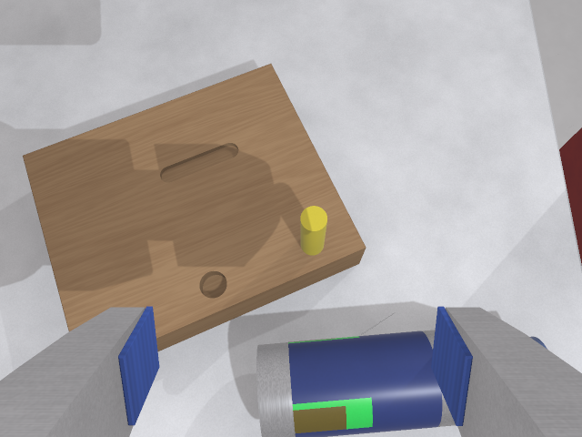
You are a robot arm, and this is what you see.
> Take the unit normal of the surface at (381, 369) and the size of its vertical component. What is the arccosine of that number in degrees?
13 deg
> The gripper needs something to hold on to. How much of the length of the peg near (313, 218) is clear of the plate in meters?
0.04 metres
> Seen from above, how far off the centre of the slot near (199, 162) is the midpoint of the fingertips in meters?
0.12 metres
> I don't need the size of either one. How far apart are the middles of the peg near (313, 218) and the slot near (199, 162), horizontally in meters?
0.08 metres
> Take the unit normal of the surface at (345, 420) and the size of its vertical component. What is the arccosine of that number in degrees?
43 deg
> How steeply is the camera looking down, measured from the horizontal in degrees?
69 deg
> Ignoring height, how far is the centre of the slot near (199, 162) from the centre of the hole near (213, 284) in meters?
0.07 metres
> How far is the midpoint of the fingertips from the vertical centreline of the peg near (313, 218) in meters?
0.06 metres
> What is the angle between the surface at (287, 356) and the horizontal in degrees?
40 deg
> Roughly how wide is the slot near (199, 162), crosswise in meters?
0.01 metres
